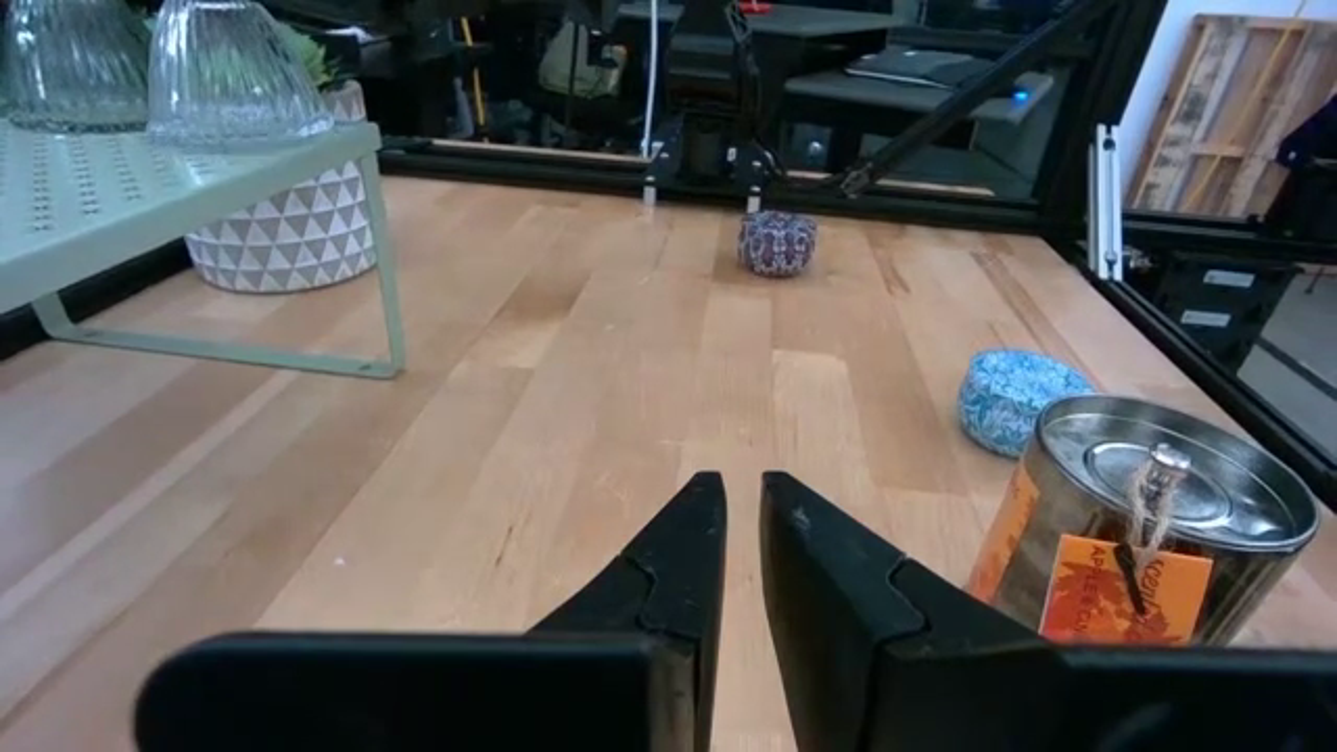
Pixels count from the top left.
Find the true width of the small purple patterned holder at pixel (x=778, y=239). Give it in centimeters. 6.1 cm, roughly.
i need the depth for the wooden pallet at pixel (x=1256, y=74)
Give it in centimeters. 315.9 cm, roughly.
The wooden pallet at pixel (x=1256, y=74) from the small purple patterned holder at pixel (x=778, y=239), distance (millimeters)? It comes to 3981 mm.
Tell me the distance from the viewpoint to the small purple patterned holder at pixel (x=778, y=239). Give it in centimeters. It's 52.5 cm away.
